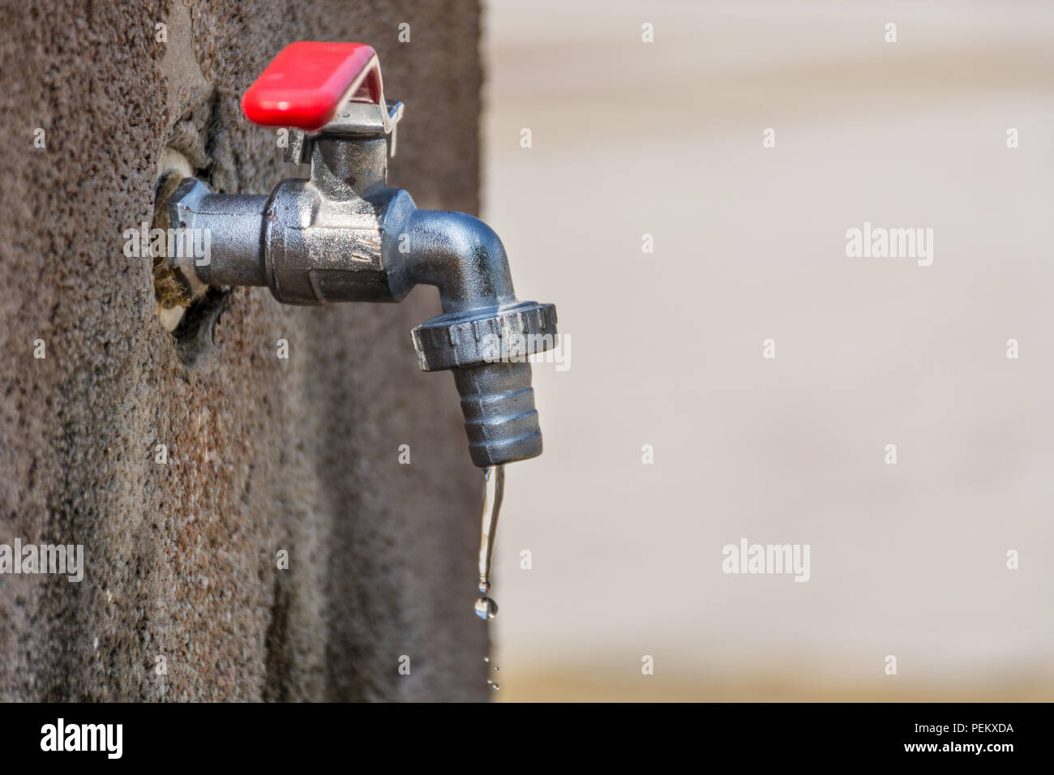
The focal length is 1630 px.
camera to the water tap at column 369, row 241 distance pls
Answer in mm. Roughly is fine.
381 mm
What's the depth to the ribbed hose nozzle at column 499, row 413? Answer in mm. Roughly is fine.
383 mm
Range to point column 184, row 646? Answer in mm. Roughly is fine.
420 mm
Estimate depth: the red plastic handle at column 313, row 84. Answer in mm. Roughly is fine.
344 mm
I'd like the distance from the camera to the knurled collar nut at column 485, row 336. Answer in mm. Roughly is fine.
375 mm
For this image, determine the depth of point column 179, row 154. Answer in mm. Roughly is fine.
415 mm
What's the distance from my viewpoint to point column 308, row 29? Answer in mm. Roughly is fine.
485 mm
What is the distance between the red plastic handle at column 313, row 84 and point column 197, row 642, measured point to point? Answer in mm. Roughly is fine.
160 mm
